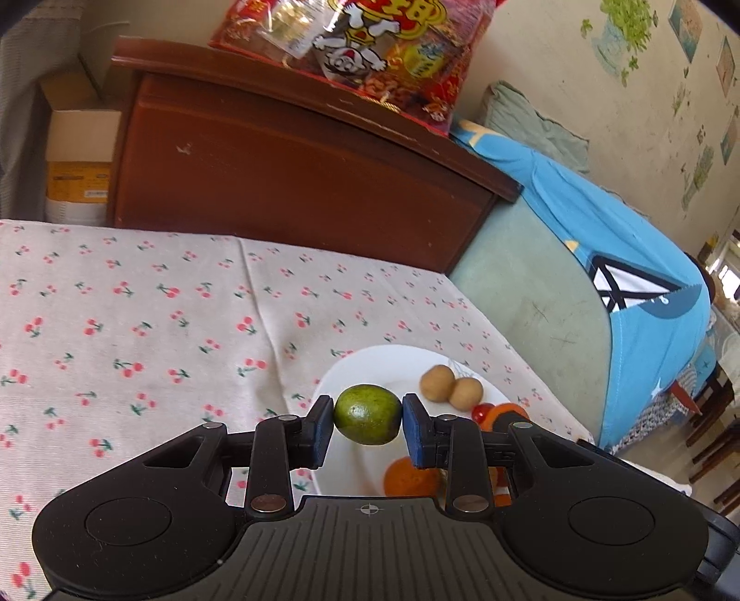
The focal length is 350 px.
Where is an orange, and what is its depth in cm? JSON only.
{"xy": [402, 481], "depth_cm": 16.9}
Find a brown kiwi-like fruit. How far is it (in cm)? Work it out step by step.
Pixel: (438, 383)
Edges: (428, 400), (446, 365)
Size in the image = sqrt((446 - 428)**2 + (400 - 365)**2) = 39 px
Actual size ~ 2.9 cm
Distance = focal length * actual size / size in the image = 350 * 2.9 / 39 = 26.0 cm
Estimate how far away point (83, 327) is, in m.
0.163
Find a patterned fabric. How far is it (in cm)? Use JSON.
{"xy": [132, 339], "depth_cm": 18.0}
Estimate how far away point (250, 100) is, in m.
0.247
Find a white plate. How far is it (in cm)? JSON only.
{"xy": [353, 470], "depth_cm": 18.1}
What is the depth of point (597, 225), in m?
0.320
